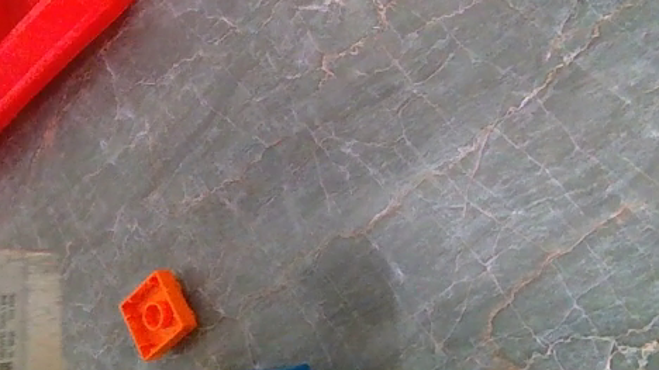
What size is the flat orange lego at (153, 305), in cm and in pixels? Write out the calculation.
Actual size ≈ 3.4 cm
Edges: (141, 283), (175, 345)
Apparent size = √((175 − 141)² + (345 − 283)²) = 71 px
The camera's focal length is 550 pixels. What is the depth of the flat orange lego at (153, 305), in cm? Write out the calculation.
Depth = focal length × actual size ÷ apparent size = 550 × 3.4 ÷ 71 = 26.3 cm
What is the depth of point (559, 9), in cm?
18.6
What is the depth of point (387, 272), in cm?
21.2
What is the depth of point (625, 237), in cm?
17.2
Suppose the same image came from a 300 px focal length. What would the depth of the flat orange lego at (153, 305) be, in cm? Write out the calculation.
Depth = focal length × actual size ÷ apparent size = 300 × 3.4 ÷ 71 = 14.4 cm
